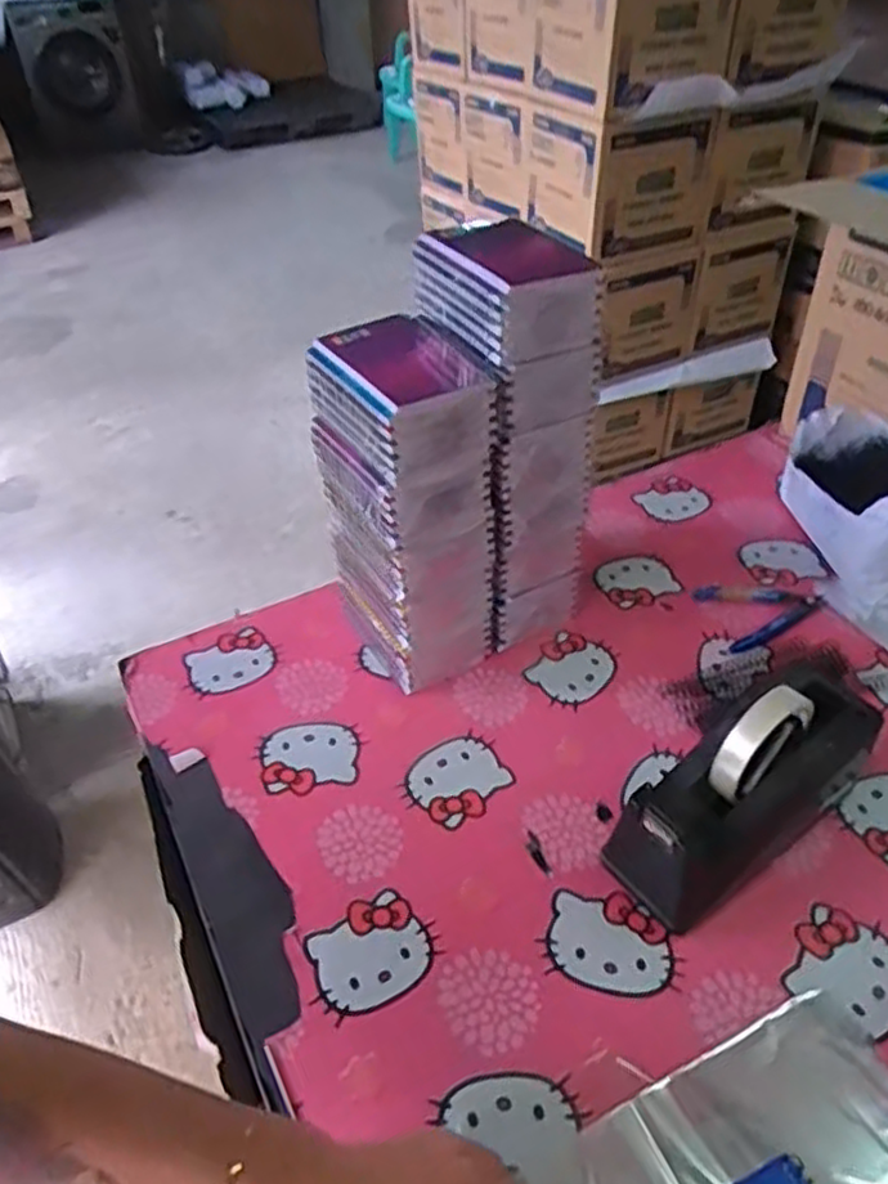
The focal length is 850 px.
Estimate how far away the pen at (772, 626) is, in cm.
78.5
